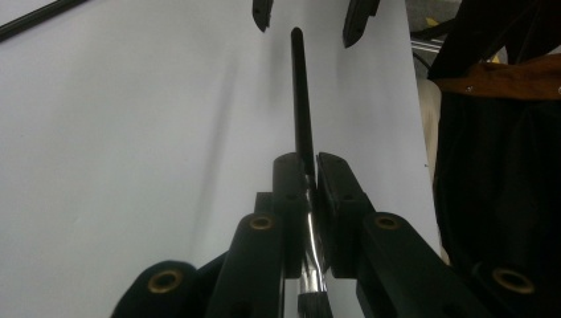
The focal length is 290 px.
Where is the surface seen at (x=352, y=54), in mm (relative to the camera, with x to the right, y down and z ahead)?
(62, -91, 250)

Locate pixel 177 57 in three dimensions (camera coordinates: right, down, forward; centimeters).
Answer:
(-7.9, -7.8, 22.0)

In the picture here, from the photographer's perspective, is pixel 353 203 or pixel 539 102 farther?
pixel 539 102

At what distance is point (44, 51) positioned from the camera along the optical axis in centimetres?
20.2

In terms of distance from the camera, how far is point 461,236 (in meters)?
0.26

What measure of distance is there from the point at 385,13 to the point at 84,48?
0.27m

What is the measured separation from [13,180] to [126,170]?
0.194ft

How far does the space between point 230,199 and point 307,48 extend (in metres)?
0.15

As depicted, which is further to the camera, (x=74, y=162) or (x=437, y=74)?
(x=437, y=74)

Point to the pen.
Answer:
(301, 100)

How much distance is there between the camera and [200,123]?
0.650 feet

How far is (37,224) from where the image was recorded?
0.508 ft

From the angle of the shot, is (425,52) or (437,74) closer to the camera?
(437,74)

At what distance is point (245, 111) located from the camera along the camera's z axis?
0.682 ft

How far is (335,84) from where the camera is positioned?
232mm

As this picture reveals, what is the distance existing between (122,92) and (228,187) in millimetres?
102

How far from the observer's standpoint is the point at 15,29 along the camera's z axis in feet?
0.67

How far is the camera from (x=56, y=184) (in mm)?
165
